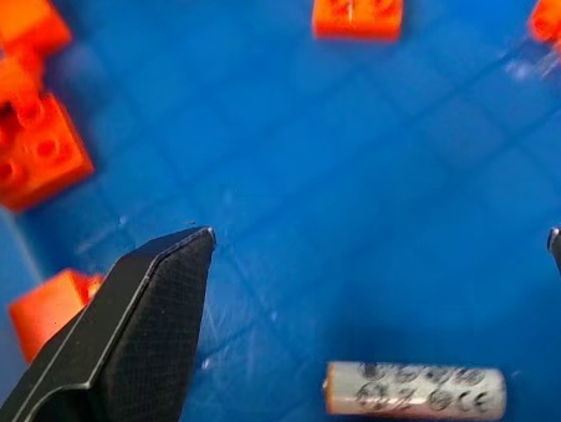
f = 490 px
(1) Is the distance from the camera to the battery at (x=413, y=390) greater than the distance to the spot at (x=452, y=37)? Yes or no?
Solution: No.
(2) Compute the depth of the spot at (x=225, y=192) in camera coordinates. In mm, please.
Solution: 165 mm.
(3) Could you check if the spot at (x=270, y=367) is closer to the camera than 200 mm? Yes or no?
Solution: Yes.
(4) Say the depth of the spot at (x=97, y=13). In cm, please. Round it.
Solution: 20 cm.
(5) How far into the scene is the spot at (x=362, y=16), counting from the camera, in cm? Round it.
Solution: 18 cm.
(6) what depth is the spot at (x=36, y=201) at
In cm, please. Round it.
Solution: 17 cm.
